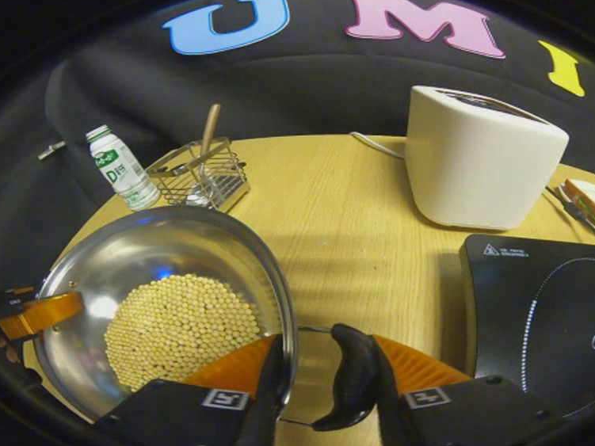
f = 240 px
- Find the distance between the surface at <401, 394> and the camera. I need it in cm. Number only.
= 5.5
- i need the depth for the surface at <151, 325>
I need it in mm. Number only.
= 172
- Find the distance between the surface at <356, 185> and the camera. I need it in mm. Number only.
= 321
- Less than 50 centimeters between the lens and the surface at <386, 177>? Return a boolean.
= true
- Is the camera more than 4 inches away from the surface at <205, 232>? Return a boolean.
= true
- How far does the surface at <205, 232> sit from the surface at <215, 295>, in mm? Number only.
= 62
